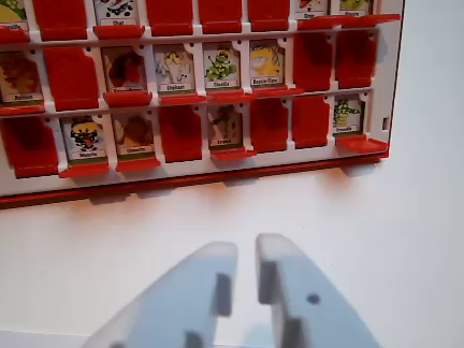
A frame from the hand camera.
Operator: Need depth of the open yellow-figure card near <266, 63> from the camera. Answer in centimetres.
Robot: roughly 25 cm
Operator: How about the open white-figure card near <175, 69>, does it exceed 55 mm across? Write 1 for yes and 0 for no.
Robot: 0
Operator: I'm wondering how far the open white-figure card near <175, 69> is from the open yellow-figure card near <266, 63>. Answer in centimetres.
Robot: roughly 6 cm
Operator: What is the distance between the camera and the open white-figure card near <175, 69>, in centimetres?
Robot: roughly 24 cm
